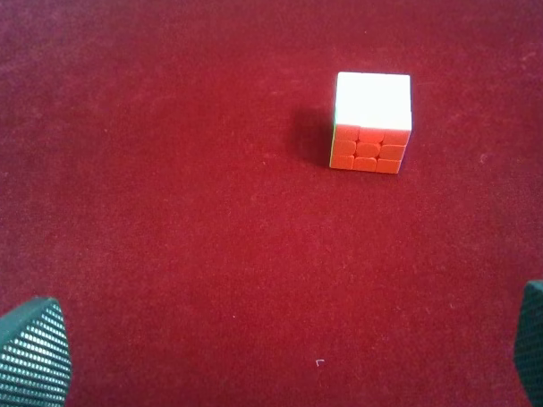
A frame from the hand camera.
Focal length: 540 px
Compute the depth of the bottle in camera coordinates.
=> Bottle not visible
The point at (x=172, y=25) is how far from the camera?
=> 54.9 centimeters
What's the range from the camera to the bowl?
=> Not in this picture
